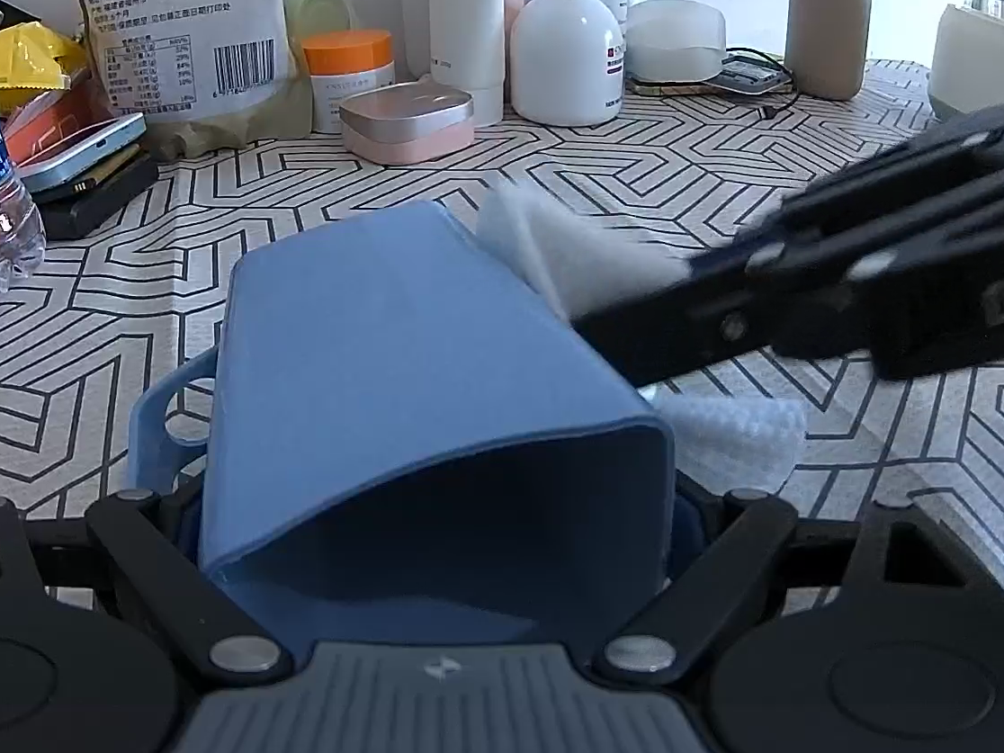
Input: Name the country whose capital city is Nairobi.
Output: Kenya
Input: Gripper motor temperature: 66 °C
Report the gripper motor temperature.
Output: 66 °C
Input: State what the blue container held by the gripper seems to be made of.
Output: It seems to be made of smooth, rigid plastic.
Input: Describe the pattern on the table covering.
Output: Black geometric maze-like lines on white
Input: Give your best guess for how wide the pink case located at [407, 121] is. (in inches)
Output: Around 3.0 inches across.
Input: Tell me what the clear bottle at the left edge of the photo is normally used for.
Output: Holding water or another drink
